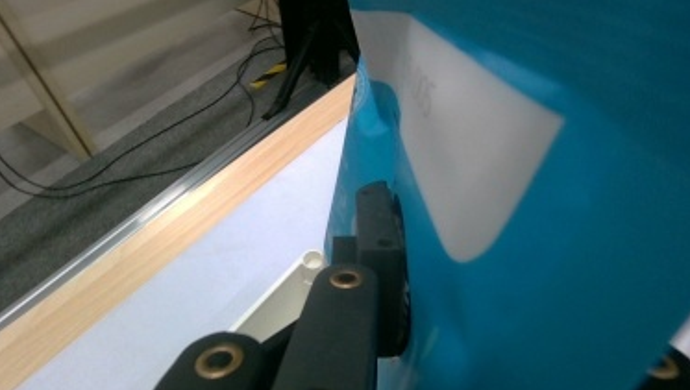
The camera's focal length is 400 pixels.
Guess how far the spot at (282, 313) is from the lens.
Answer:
13.2 in
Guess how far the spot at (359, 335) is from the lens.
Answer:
2.4 in
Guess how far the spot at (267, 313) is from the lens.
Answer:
12.5 in
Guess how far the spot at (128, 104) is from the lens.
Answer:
64.8 in
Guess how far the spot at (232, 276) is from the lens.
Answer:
16.2 in
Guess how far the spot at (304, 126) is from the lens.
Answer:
22.9 in
